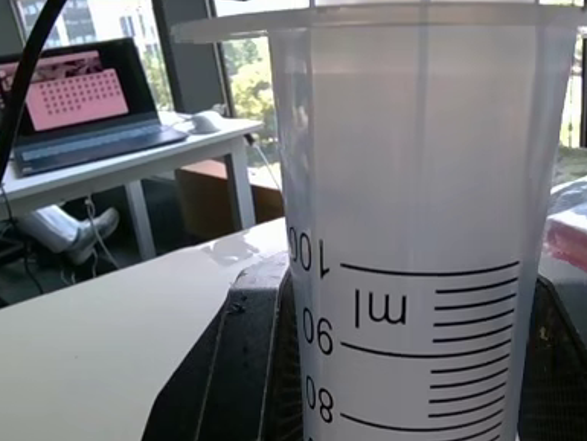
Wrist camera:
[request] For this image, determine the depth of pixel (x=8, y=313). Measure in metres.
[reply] Depth: 0.483 m.
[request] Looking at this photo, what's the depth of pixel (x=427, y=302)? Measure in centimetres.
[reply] Close to 6.9 cm.
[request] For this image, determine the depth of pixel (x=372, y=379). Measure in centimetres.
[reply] Somewhere near 7.3 cm.
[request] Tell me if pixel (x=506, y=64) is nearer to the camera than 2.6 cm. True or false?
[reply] False
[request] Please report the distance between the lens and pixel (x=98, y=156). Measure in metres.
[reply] Maybe 1.201 m.
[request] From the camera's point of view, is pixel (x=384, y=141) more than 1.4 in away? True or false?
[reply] True
